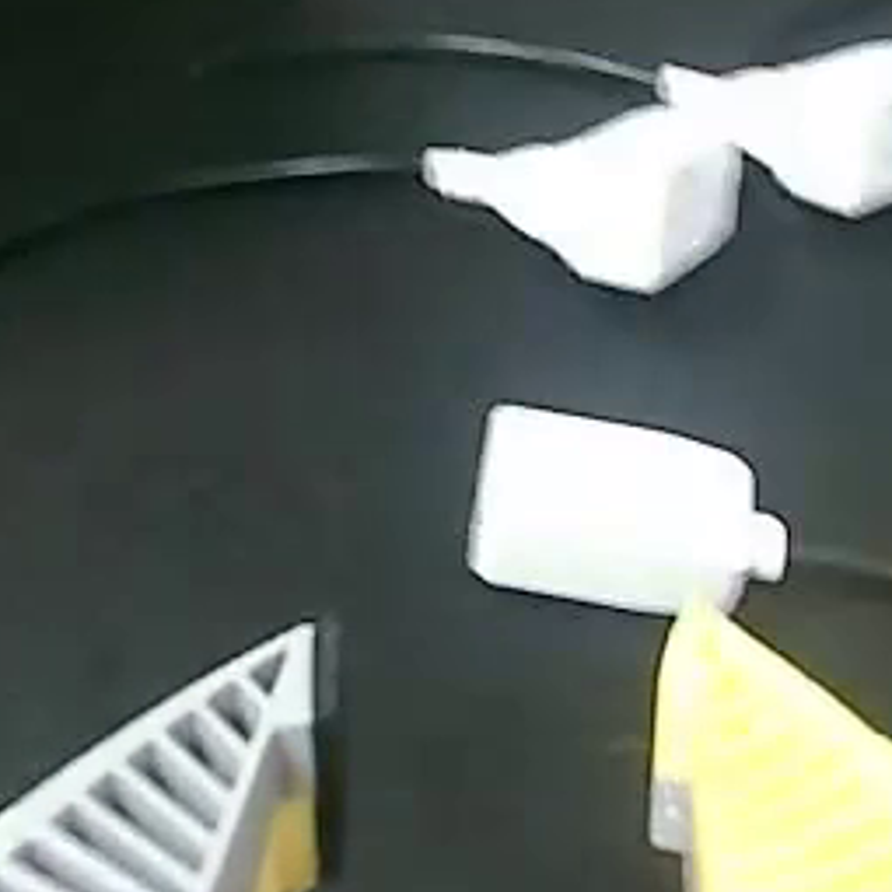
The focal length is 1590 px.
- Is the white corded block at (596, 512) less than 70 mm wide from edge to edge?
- Yes
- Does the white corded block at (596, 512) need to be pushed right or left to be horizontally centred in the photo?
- Left
